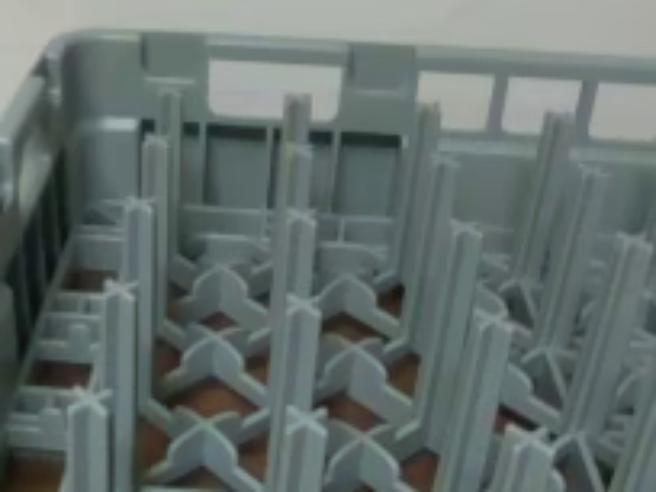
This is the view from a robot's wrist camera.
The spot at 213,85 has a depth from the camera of 19.6 inches.
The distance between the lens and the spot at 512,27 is 23.7 inches.
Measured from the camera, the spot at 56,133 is 17.4 inches away.
